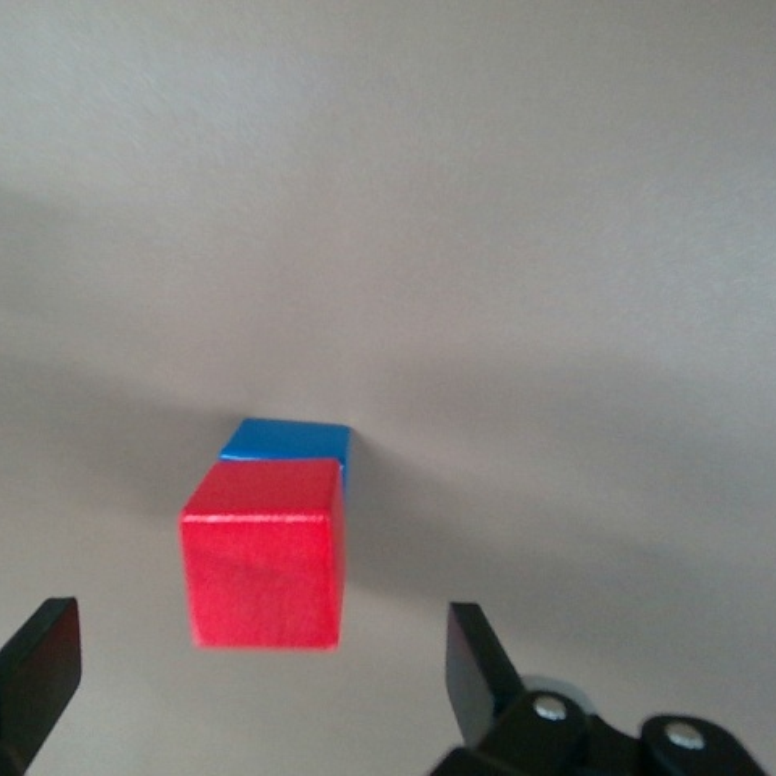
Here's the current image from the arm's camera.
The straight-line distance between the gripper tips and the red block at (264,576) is 4.6 centimeters.
